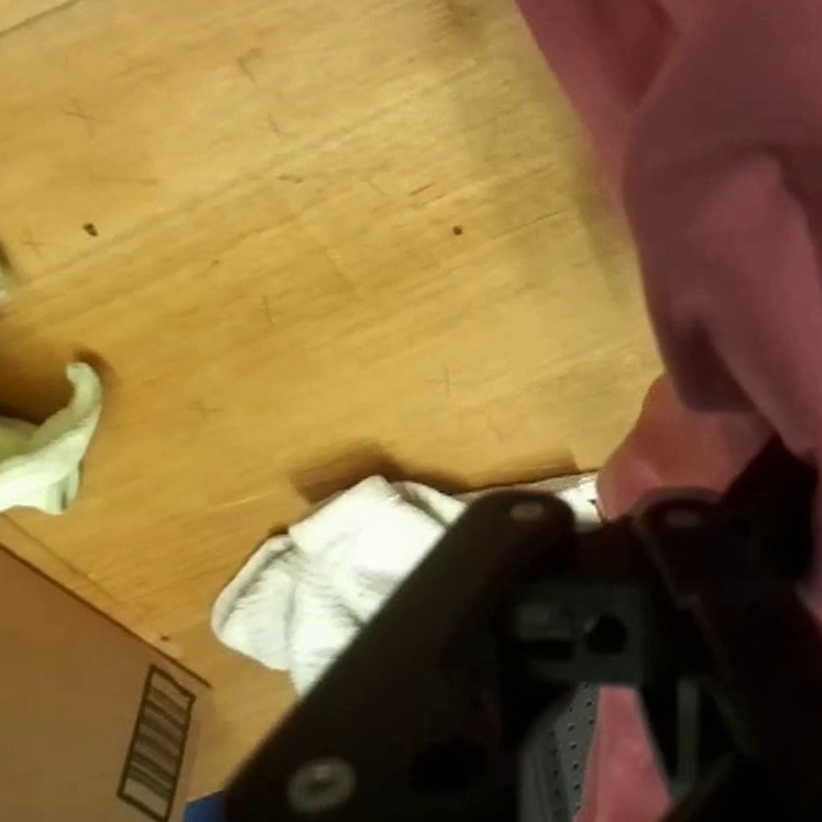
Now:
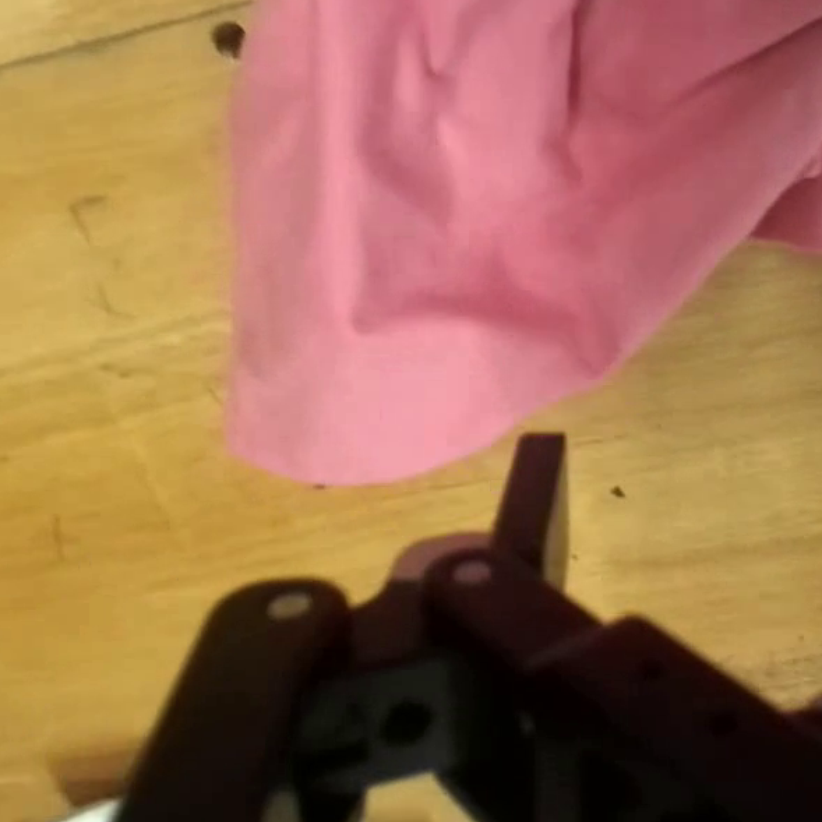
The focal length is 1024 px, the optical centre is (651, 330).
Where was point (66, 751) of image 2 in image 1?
[299, 466]
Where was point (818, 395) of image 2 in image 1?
hidden
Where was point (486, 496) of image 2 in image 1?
[579, 215]
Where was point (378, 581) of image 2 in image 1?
[508, 293]
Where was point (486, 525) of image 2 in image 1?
[582, 236]
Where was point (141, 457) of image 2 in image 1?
[320, 238]
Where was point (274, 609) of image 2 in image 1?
on the gripper
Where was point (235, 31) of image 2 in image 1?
out of view
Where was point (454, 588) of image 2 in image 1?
on the gripper
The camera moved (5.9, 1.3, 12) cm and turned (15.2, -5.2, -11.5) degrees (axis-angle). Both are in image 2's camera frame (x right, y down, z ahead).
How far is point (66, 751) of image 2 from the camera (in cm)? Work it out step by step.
Same point in image 1: (299, 466)
Lens distortion: small
Corrected for the turn = (299, 466) rotated by (-15.2, 5.2, 11.5) degrees = (333, 680)
Disparity in x = 333 − 66 = 267 px
Pixels from centre = 333 − 651 = -318 px
Depth = (focal length × move right − pixels from centre × move ahead) / disparity = (1024 × 5.9 − (-318) × 12) / 267 = (6041.6 − (-3816)) / 267 = 9857.6 / 267 = 36.9 cm
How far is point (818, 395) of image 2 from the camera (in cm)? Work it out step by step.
Same point in image 1: hidden, so can't triangulate
Depth ≈ 29.9 cm
